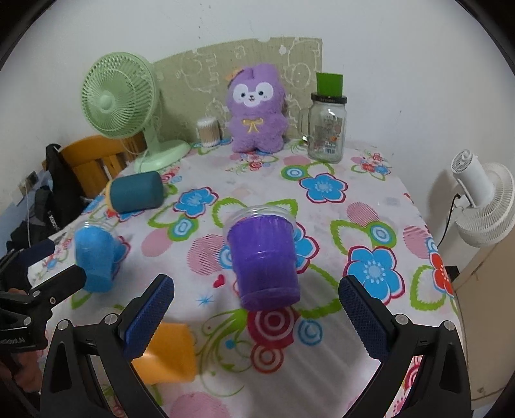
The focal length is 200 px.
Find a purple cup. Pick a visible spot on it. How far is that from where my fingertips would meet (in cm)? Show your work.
Where the fingertips would meet: at (257, 274), depth ≈ 12.9 cm
Purple cup: at (258, 234), depth ≈ 16.8 cm
Ahead = object depth − fingertip depth = 16.8 − 12.9 = 3.9 cm
Right of the fingertips ≈ 0.1 cm
Down from the fingertips ≈ -2.5 cm
Distance = √(ahead² + right² + down²) = √(3.9² + 0.1² + (-2.5)²) = 4.6 cm
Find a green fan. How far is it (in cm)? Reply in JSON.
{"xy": [120, 90], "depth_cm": 26.6}
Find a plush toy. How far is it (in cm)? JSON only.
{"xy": [258, 123], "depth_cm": 39.3}
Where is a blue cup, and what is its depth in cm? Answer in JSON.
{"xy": [95, 246], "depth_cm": 19.1}
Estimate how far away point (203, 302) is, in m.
0.191
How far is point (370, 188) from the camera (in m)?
0.310
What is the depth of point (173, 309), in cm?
18.5
